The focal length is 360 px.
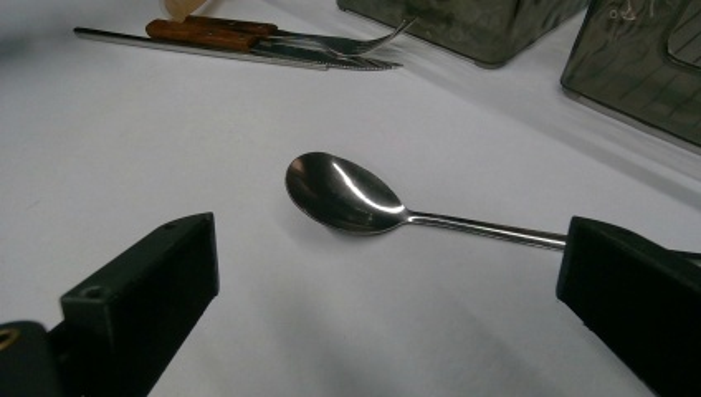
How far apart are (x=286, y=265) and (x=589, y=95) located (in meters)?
0.168

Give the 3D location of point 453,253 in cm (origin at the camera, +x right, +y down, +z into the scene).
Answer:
(3.8, 2.1, 13.4)

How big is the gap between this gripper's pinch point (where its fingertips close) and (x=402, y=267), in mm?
30

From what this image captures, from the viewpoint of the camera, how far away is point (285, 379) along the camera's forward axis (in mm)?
114

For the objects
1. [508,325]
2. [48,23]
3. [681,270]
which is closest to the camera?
[681,270]

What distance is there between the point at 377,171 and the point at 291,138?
0.172ft

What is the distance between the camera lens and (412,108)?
0.190 metres

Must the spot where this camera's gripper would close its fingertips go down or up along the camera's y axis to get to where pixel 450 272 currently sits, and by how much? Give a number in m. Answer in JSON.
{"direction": "down", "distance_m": 0.020}

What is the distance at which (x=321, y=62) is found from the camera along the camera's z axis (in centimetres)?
22.8

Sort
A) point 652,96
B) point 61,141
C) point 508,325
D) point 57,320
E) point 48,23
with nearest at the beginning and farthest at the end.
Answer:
point 508,325 < point 57,320 < point 652,96 < point 61,141 < point 48,23

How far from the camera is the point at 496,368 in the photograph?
108mm

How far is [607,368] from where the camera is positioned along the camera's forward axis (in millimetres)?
104

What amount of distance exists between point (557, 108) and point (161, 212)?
0.197m

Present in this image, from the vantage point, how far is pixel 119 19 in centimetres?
32.5

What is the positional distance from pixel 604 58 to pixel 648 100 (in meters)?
0.027

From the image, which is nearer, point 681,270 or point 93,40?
point 681,270

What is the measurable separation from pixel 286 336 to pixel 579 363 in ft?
0.299

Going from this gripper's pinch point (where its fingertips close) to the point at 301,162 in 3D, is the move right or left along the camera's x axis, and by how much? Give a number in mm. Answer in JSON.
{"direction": "left", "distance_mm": 29}

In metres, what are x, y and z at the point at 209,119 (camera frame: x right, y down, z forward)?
(-0.082, -0.046, 0.209)

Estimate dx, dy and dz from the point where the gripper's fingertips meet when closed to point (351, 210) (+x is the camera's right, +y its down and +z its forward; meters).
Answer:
(-0.008, -0.002, 0.030)

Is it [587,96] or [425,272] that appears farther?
[587,96]

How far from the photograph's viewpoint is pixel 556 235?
13.3cm

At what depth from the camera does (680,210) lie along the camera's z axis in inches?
5.17

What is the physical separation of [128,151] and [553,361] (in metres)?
0.222

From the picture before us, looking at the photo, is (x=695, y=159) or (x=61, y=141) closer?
(x=695, y=159)

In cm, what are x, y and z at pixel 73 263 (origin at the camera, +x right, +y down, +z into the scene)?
(-12.1, 2.9, 15.6)

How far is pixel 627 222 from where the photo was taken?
0.134m
